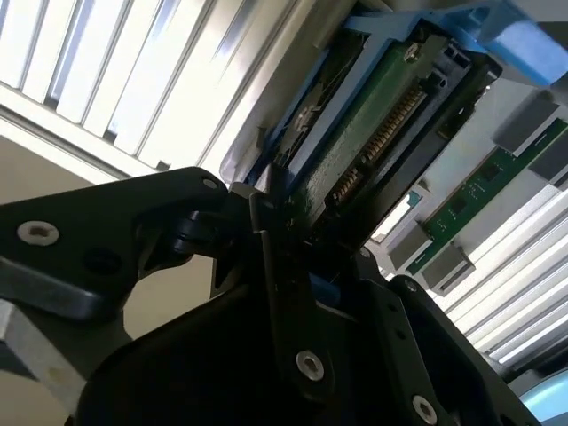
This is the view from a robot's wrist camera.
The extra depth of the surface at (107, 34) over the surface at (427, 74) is 4.6 inches.
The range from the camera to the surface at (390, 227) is 10.1 inches.
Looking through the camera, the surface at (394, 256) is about 10.7 inches away.
